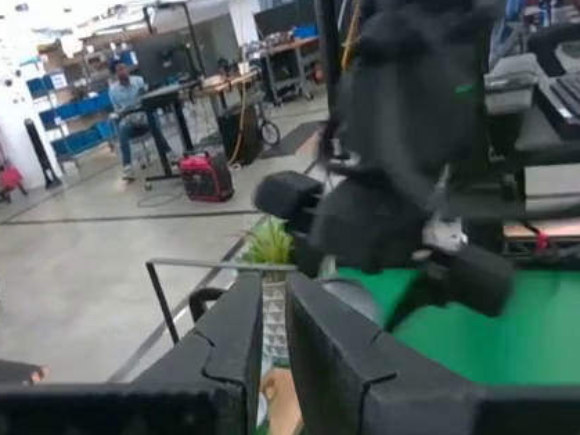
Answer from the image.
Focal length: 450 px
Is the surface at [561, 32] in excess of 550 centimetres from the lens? no
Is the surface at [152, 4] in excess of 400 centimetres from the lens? yes
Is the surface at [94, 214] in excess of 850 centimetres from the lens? no
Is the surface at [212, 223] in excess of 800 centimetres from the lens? no
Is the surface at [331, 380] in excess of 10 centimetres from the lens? no
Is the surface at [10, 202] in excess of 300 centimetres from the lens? yes
